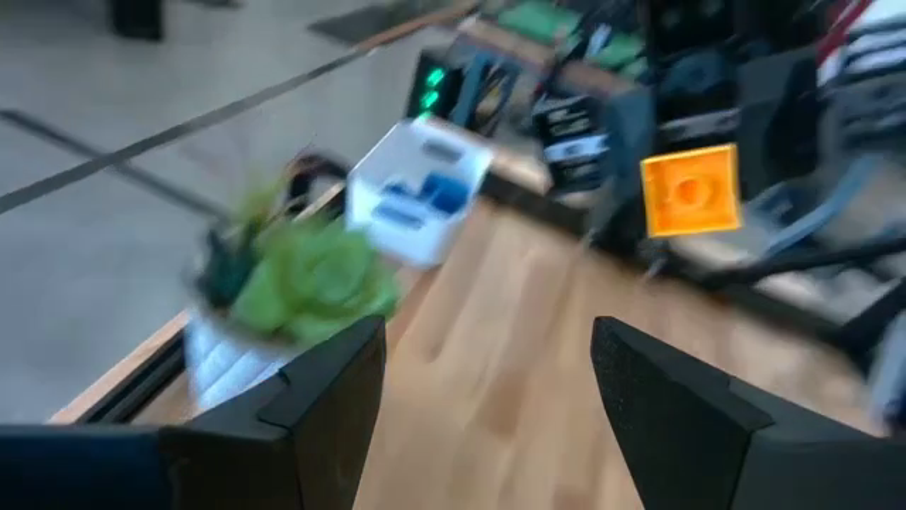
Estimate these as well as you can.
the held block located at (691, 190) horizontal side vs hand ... Right.
